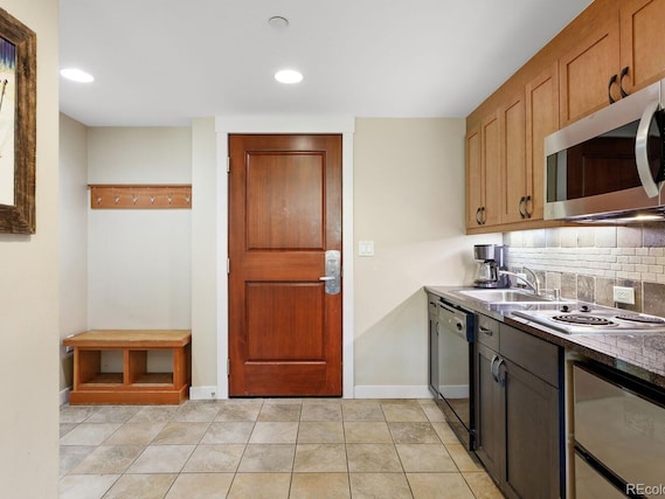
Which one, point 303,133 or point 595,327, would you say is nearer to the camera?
point 595,327

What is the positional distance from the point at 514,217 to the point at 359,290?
1306 millimetres

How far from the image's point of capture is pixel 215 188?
303 cm

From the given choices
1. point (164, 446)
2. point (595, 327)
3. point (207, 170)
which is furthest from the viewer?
point (207, 170)

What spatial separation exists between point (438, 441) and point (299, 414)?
3.24 ft

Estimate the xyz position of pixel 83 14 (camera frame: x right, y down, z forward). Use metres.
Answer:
(-1.14, -1.08, 1.70)

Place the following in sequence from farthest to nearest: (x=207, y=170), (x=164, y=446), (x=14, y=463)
(x=207, y=170)
(x=164, y=446)
(x=14, y=463)

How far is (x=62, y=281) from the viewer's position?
289 centimetres

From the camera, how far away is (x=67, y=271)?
295 centimetres

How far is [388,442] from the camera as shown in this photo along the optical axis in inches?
93.0

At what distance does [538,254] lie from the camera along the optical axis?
8.57 ft

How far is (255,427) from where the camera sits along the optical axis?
8.39 feet

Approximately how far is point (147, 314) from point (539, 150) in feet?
10.4

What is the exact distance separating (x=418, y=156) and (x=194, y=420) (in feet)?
8.70

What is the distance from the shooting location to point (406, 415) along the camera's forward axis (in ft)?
9.04

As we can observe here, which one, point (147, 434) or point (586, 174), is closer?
point (586, 174)

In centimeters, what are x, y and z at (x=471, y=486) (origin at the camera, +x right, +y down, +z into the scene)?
(71, 121, 193)

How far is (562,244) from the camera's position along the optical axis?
2357 millimetres

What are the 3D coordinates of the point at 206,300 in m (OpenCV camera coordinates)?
(-1.03, 0.42, 3.03)

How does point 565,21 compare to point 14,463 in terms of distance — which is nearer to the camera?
point 14,463

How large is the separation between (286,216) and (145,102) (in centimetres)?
131

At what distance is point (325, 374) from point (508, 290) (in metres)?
1.56

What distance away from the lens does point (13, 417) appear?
1057 millimetres
